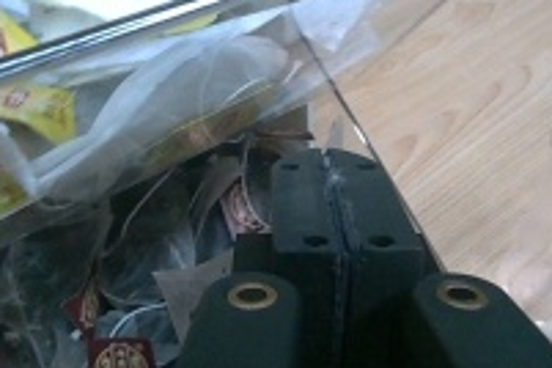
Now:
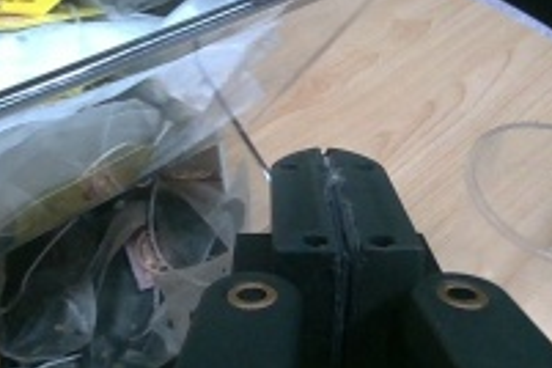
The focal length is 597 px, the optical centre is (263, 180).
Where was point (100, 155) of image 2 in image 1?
[237, 88]
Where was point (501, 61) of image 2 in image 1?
out of view
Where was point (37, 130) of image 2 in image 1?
[204, 49]
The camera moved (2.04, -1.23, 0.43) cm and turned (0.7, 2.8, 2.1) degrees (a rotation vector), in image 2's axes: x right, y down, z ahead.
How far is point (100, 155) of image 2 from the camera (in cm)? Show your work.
Match in image 1: (237, 88)
Lens distortion: small
With the camera's turn undone = (237, 88) rotated by (-0.7, -2.8, -2.1) degrees = (205, 97)
Shift in x = 205 − 100 = 105 px
Pixels from centre = 205 − 263 = -58 px
Depth = (focal length × move right − pixels from centre × move ahead) / shift = (597 × 2.04 − (-58) × 0.43) / 105 = (1217.88 − (-24.94)) / 105 = 1242.82 / 105 = 11.8 cm
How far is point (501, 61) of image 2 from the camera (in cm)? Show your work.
Match in image 1: out of view, so can't triangulate
Depth by eye ≈ 42.6 cm
